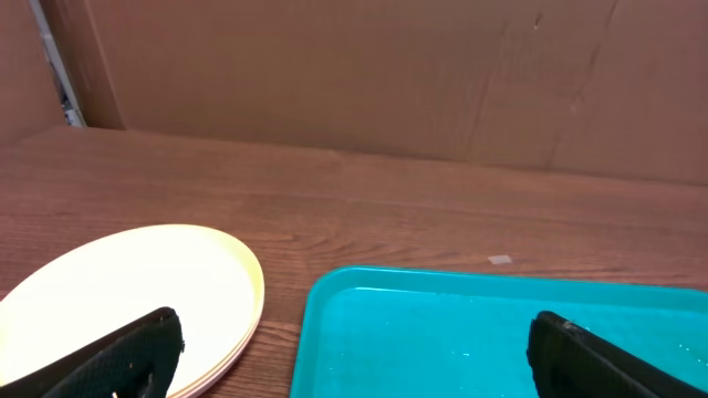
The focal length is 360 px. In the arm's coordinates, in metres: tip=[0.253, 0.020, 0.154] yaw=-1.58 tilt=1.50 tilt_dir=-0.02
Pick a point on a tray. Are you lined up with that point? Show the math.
Tray: pixel (416, 333)
Where the gripper would land, going straight down: below the image
Gap right in the image ≈ 0.067 m
Gap up in the image ≈ 0.137 m
Image right, in the arm's axes = (cos(yaw), sin(yaw)) = (cos(-1.58), sin(-1.58)) = (-0.009, -1.000)
Image up, in the arm's axes = (-sin(yaw), cos(yaw)) = (1.000, -0.009)
Move = gap right × image right + gap up × image up = 0.067 × (-0.009, -1.000) + 0.137 × (1.000, -0.009) = (0.136, -0.068) m
New position = tip + move = (0.253, 0.020) + (0.136, -0.068) = (0.389, -0.048) m
Length of the move = √(0.136² + (-0.068)²) = 0.152 m
Lined up (within 0.02 m)? 0.152 ≥ 0.02, so no
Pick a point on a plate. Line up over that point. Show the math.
Plate: pixel (183, 266)
Where the gripper would land, going straight down: below the image
Gap right in the image ≈ -0.146 m
Gap up in the image ≈ 0.191 m
Image right, in the arm's axes = (cos(yaw), sin(yaw)) = (cos(-1.58), sin(-1.58)) = (-0.009, -1.000)
Image up, in the arm's axes = (-sin(yaw), cos(yaw)) = (1.000, -0.009)
Move = gap right × image right + gap up × image up = -0.146 × (-0.009, -1.000) + 0.191 × (1.000, -0.009) = (0.192, 0.144) m
New position = tip + move = (0.253, 0.020) + (0.192, 0.144) = (0.445, 0.164) m
Length of the move = √(0.192² + 0.144²) = 0.240 m
Already lined up (within 0.02 m)? 0.240 ≥ 0.02, so no
